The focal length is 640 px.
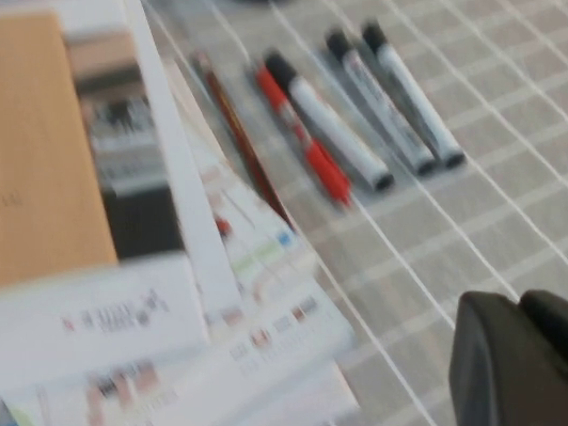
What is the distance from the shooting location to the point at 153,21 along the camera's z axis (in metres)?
0.53

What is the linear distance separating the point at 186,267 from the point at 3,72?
0.18 meters

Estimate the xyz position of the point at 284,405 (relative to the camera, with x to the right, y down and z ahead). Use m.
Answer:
(0.000, 0.102, 0.344)

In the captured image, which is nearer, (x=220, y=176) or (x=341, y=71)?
(x=220, y=176)

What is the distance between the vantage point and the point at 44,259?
344 millimetres

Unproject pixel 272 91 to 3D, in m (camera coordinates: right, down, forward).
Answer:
(-0.008, -0.091, 0.480)

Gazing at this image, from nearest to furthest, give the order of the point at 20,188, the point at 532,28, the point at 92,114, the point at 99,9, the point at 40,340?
the point at 40,340 < the point at 20,188 < the point at 92,114 < the point at 99,9 < the point at 532,28

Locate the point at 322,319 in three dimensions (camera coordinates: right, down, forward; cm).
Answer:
(2.1, 5.9, 35.9)

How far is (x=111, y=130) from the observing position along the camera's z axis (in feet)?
1.34

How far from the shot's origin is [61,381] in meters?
0.32

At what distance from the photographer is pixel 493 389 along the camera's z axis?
79 millimetres

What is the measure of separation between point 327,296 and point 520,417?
295mm

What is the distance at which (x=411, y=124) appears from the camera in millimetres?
481

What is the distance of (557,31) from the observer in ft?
1.82

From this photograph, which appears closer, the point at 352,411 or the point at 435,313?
the point at 352,411

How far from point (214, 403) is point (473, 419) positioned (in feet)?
0.91

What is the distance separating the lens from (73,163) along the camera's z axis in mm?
384

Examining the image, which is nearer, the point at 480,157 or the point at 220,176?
the point at 220,176

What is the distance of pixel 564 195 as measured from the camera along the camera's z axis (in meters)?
0.45

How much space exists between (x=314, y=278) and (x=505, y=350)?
284mm

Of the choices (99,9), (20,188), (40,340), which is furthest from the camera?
(99,9)

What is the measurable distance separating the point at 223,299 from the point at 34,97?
0.18m

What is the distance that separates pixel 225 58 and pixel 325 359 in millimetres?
262
